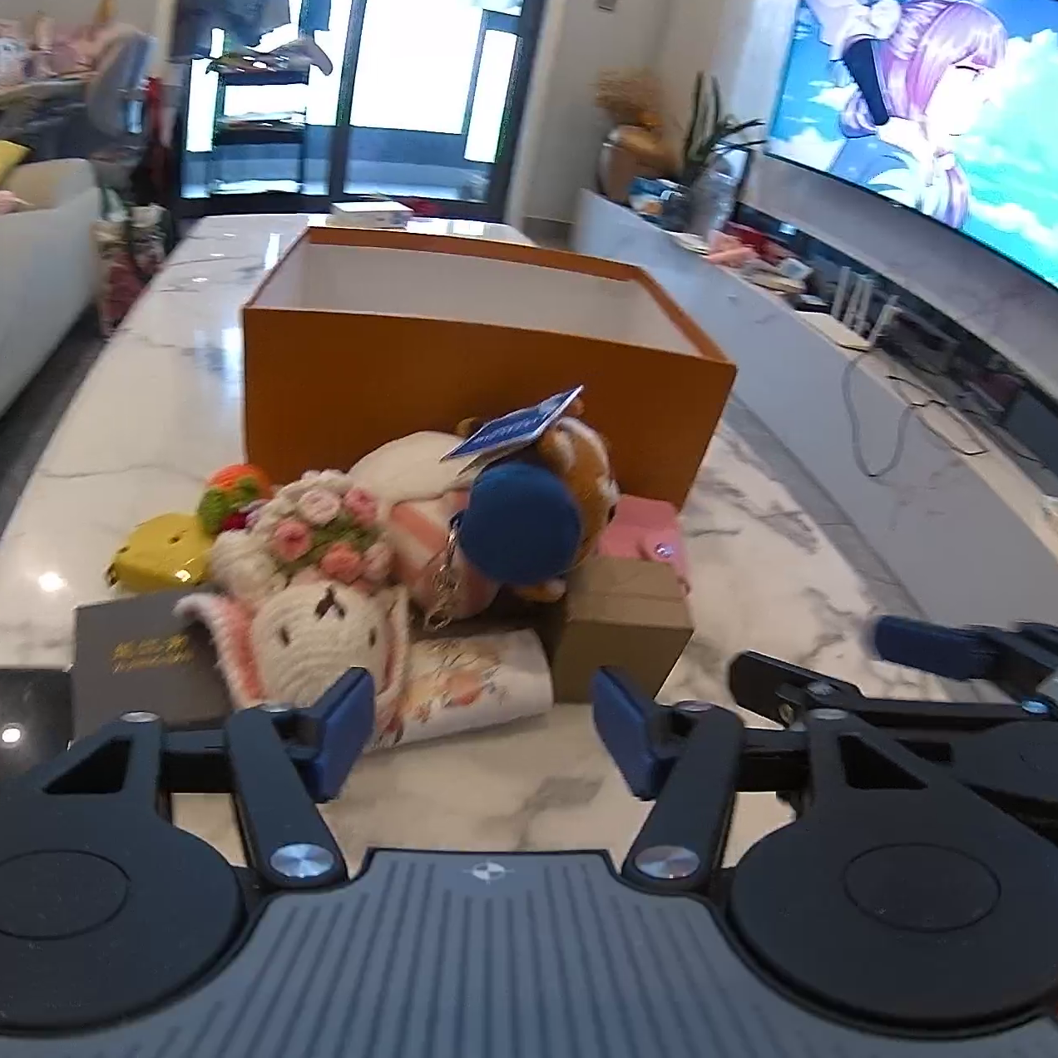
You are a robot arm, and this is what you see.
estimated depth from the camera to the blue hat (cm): 22.1
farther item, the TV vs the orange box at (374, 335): TV
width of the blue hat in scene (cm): 4.2
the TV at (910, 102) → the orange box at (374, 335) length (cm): 154.1
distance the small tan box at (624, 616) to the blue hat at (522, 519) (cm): 6.8
